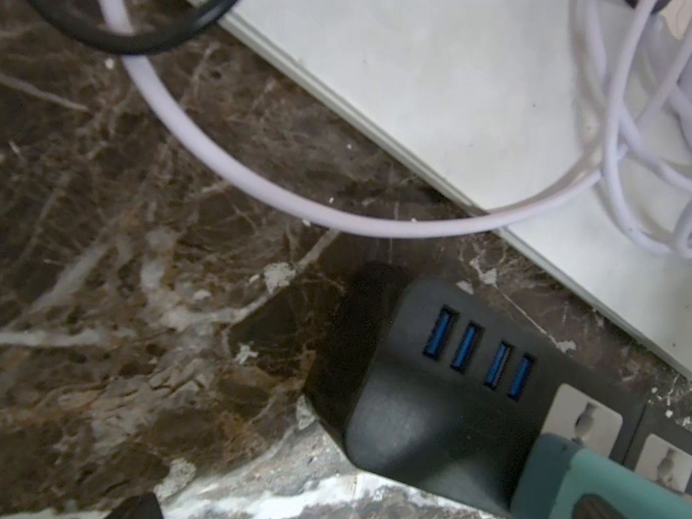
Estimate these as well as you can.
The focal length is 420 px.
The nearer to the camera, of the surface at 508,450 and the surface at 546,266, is the surface at 508,450.
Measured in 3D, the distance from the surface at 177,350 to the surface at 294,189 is 5 centimeters.
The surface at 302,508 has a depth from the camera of 13 centimeters.
